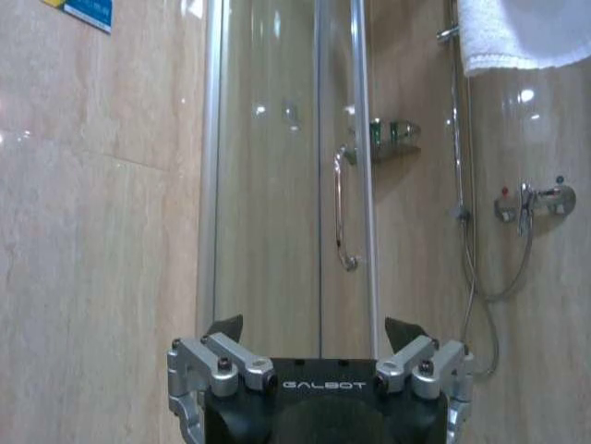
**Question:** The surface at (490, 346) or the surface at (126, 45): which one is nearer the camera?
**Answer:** surface at (126, 45)

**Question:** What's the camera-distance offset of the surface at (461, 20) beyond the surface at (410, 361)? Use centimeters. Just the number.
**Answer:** 35.7

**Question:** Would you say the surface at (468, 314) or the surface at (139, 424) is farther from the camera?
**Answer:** surface at (468, 314)

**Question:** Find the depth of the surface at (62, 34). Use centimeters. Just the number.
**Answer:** 61.3

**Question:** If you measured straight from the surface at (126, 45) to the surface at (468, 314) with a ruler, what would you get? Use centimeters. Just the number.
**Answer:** 122.3

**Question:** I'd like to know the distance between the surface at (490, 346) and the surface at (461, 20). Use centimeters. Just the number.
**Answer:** 87.8

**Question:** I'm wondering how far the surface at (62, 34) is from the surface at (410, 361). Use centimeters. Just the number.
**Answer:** 79.5

